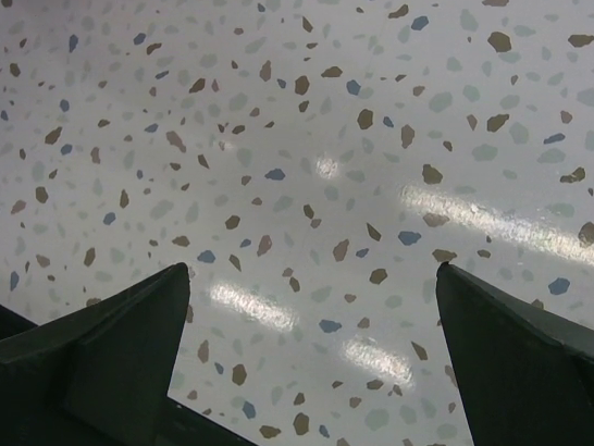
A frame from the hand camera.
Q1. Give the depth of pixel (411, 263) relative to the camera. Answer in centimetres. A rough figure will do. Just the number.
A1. 36

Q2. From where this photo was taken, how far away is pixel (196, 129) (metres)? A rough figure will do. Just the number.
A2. 0.43

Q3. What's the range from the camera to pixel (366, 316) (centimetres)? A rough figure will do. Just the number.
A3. 36

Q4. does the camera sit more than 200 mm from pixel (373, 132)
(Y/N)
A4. Y

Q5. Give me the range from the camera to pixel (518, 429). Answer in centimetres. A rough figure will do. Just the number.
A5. 9

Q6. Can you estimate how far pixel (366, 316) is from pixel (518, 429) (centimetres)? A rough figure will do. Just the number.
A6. 28

